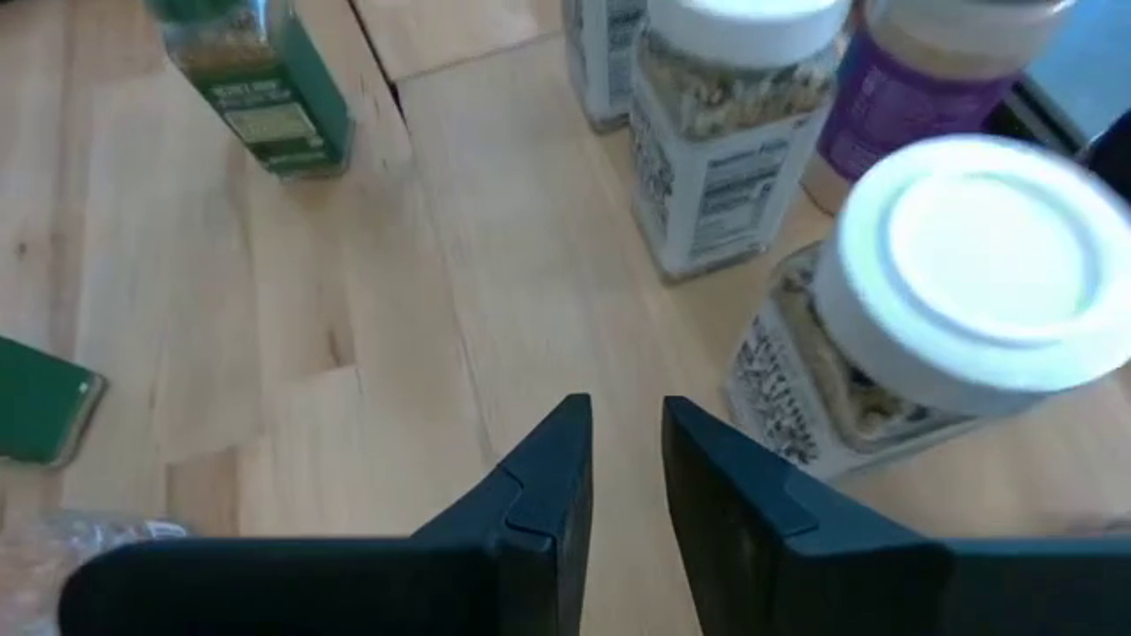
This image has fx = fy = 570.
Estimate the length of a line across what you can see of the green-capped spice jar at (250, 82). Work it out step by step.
Physical size: about 5.2 cm
Opposite edges: (211, 104), (315, 48)
Size in the image = sqrt((315 - 211)^2 + (104 - 48)^2) = 118 px
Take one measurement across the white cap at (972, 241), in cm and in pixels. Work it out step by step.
Physical size: about 4.6 cm
Opposite edges: (972, 135), (972, 414)
Size in the image = 414 - 135 = 279 px
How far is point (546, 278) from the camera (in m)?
0.213
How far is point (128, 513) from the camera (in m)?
0.233
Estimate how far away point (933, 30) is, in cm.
14.2
